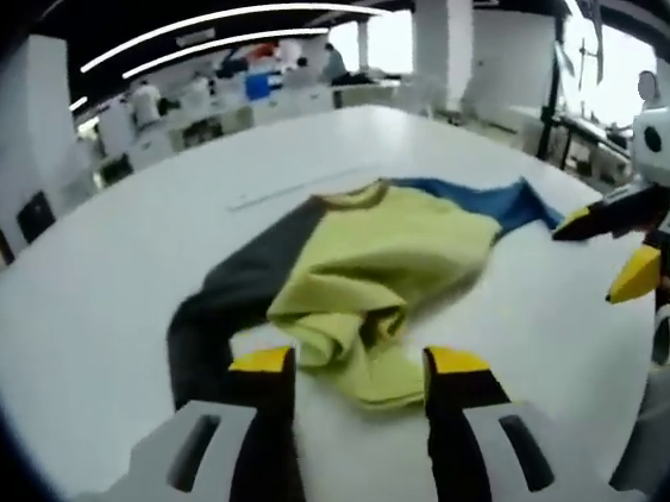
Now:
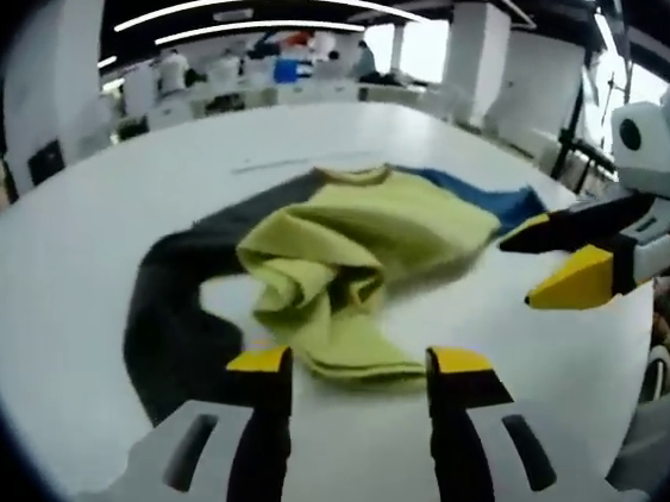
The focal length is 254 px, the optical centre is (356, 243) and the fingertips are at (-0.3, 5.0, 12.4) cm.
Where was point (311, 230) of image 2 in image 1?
[334, 283]
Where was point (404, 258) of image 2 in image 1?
[418, 283]
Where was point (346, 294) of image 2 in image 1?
[375, 332]
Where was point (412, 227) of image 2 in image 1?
[423, 257]
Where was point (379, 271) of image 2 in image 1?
[402, 307]
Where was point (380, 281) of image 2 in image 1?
[403, 314]
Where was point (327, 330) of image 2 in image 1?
[366, 369]
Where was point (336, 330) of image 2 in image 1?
[373, 367]
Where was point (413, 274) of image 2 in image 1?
[429, 295]
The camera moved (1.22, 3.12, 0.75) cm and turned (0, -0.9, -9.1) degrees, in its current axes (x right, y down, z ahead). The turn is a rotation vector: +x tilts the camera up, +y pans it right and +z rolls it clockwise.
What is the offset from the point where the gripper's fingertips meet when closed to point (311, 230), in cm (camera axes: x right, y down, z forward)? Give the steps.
In image 1: (334, 283)
Lens distortion: small
Corrected for the turn = (334, 283) rotated by (0, 0.9, 9.1) degrees = (332, 279)
Disparity in y = 279 − 230 = 49 px
Pixels from centre = 279 − 243 = 36 px
Depth = (focal length × move down − pixels from centre × move ahead) / disparity = (254 × 3.12 − 36 × 0.75) / 49 = (792.48 − 27) / 49 = 765.48 / 49 = 15.6 cm
Right of the camera = (x − centre x) × depth / focal length = (311 − 356) × 15.6 / 254 = -2.8 cm
Down from the camera = (y − centre y) × depth / focal length = (230 − 243) × 15.6 / 254 = -0.8 cm
Offset = (right, down, depth) − fingertips = (-2.8, -0.8, 15.6) − (-0.3, 5.0, 12.4) = (-2.5, -5.8, 3.2) cm
Between the fingers? no
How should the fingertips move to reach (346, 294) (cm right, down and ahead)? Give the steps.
In image 1: (375, 332)
Lens distortion: too large to triangulate
Depth ≈ 16.4 cm
Right of the camera = (x − centre x) × depth / focal length = (346 − 356) × 16.4 / 254 = -0.6 cm
Down from the camera = (y − centre y) × depth / focal length = (294 − 243) × 16.4 / 254 = 3.3 cm
Offset = (right, down, depth) − fingertips = (-0.6, 3.3, 16.4) − (-0.3, 5.0, 12.4) = (-0.3, -1.7, 4.0) cm
Between the fingers? no
